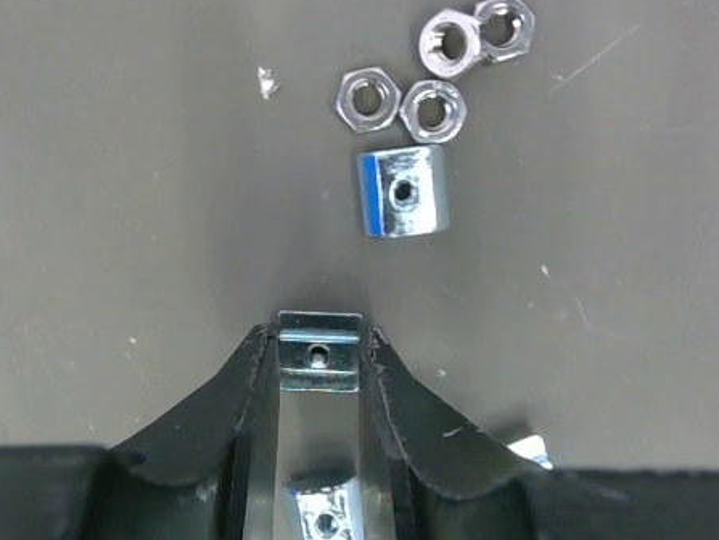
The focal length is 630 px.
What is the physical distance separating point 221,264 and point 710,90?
11.7 cm

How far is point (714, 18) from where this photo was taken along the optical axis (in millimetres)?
140

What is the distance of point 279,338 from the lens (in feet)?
0.458

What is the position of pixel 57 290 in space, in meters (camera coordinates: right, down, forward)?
(-0.074, 0.005, 0.147)

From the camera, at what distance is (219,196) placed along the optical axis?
0.473 feet

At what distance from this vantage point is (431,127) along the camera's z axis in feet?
0.466

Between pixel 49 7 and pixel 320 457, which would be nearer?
pixel 49 7

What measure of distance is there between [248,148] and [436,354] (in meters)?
0.066

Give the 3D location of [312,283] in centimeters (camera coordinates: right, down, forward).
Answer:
(-1.1, 0.3, 14.9)

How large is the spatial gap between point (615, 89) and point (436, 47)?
41mm

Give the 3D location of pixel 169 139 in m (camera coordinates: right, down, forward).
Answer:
(-0.044, -0.030, 0.141)

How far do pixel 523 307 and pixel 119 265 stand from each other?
97 mm

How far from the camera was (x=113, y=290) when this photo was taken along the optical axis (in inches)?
5.82

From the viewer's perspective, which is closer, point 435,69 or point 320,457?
point 435,69

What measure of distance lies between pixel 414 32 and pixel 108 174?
3.02 inches

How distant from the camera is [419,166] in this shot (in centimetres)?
14.0

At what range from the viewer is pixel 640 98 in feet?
0.470

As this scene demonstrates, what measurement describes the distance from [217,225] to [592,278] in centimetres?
8.9

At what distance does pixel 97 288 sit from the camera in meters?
0.148

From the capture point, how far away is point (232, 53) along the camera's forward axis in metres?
0.138
